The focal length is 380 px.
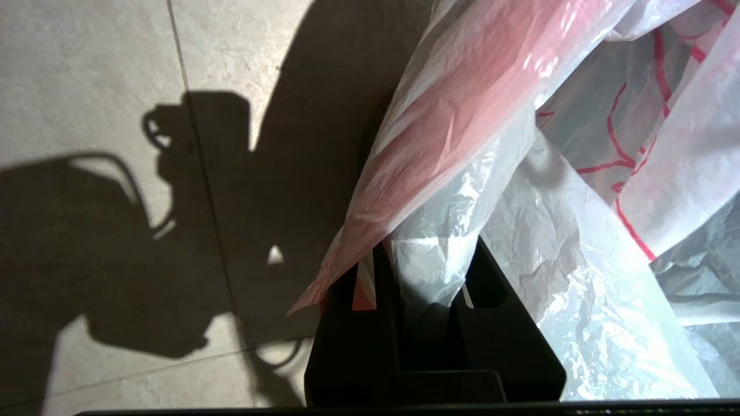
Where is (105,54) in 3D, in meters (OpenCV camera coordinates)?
(-0.213, -0.125, 0.301)

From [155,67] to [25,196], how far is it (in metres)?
0.15

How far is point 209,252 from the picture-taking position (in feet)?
1.11

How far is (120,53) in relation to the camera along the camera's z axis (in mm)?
303

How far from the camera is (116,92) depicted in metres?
0.31

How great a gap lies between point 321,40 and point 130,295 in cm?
28.0

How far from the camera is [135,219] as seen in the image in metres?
0.32

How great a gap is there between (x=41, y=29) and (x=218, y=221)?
196mm

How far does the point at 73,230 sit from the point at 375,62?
296mm

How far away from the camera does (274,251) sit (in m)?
0.35

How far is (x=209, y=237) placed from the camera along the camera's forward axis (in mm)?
336

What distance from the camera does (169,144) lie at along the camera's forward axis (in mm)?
318

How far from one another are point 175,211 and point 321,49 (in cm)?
19.1

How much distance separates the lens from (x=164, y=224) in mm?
326

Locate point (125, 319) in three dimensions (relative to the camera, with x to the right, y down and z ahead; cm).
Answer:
(-21.8, 9.7, 33.3)

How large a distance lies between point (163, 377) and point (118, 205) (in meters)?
0.16

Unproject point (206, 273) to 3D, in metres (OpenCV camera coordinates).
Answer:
(-0.149, 0.057, 0.341)

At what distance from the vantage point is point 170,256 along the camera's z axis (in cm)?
33.1
